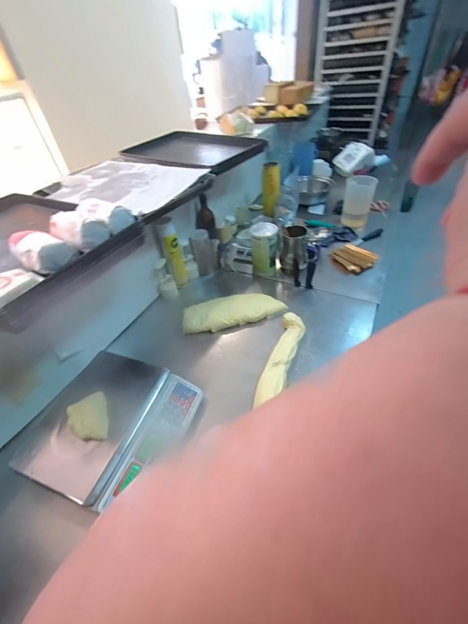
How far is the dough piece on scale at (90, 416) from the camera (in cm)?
68.8
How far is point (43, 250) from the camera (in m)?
0.592
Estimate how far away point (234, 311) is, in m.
1.042
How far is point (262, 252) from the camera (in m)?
1.142
